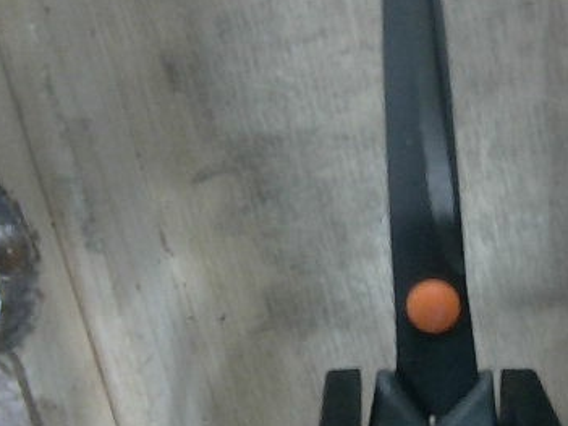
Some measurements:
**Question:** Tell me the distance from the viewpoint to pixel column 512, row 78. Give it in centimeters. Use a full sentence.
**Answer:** From the viewpoint of this photo, pixel column 512, row 78 is 20.0 centimeters away.

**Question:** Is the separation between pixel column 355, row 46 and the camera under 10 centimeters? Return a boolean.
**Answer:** false

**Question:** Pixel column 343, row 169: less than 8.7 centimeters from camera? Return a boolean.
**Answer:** false

